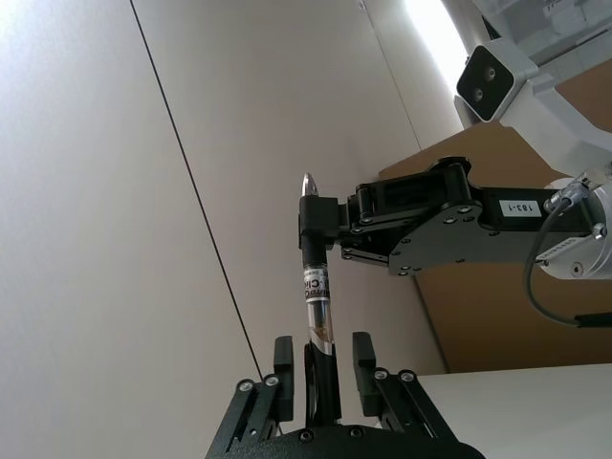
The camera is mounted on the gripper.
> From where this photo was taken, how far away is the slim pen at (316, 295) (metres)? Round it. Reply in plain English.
Measured from the camera, the slim pen at (316, 295) is 0.18m away.
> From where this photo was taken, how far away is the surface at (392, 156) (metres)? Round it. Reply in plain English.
Measured from the camera, the surface at (392, 156) is 1.14m away.
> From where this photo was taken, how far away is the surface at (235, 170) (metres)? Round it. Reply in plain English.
Measured from the camera, the surface at (235, 170) is 0.67m away.
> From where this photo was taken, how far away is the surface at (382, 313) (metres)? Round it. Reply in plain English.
Measured from the camera, the surface at (382, 313) is 0.87m away.
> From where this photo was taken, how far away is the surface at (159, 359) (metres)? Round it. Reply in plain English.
Measured from the camera, the surface at (159, 359) is 0.48m away.
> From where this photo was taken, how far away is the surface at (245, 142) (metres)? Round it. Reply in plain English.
Measured from the camera, the surface at (245, 142) is 0.70m away.
